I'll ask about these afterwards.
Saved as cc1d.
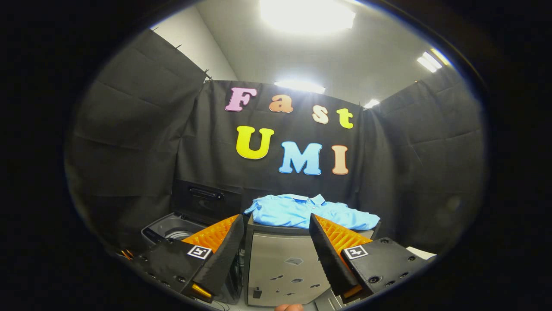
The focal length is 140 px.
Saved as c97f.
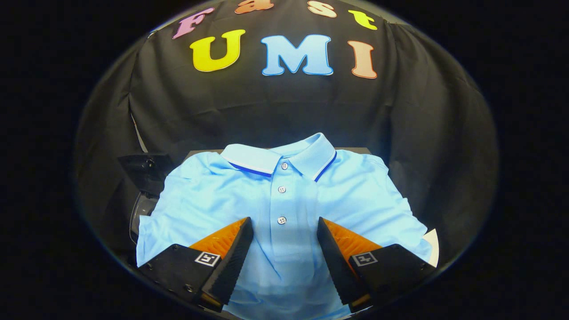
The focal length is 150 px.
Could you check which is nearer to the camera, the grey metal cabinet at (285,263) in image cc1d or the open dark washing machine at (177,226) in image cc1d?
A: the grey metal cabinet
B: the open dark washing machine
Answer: A
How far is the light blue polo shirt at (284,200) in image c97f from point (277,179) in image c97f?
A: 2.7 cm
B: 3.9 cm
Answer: B
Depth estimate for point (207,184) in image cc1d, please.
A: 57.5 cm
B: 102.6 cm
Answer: B
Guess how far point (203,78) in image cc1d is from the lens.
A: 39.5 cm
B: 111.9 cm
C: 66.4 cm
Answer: B
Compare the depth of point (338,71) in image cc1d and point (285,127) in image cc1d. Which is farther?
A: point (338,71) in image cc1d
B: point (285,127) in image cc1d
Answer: A
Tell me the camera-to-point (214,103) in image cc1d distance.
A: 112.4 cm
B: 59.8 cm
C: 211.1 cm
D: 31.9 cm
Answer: A
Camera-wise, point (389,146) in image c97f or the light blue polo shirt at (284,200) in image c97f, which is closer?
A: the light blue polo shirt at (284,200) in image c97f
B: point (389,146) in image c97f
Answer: A
